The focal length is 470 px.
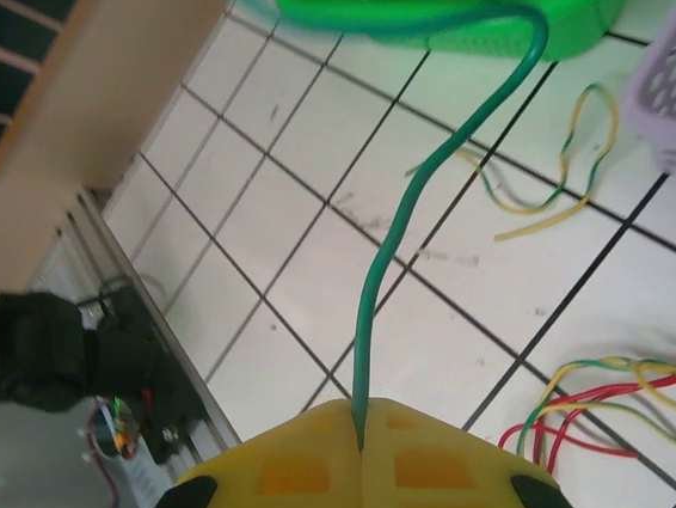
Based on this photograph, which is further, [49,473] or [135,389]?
[49,473]

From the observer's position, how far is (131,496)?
0.456 m

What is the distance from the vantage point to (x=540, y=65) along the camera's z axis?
0.318 metres

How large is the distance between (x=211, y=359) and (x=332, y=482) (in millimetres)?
394

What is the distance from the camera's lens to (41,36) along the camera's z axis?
1.782ft

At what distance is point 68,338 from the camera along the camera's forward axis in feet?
1.267

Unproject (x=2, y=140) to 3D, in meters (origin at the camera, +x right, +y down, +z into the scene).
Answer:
(-0.407, -0.138, 0.578)

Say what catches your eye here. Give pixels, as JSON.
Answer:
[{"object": "loose yellow-green cable", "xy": [559, 179]}, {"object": "green cable", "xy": [401, 212]}]

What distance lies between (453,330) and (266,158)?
9.89 inches

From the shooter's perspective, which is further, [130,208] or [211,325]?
[130,208]

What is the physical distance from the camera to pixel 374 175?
0.377 m

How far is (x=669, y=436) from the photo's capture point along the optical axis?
22.8 cm

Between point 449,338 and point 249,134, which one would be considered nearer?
point 449,338

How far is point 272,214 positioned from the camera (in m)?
0.434

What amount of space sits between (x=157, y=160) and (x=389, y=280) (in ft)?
1.201

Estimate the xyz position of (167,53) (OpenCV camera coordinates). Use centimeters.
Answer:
(-22.6, -26.6, 62.8)

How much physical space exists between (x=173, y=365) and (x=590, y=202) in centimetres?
38.1

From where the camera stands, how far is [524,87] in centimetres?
32.1
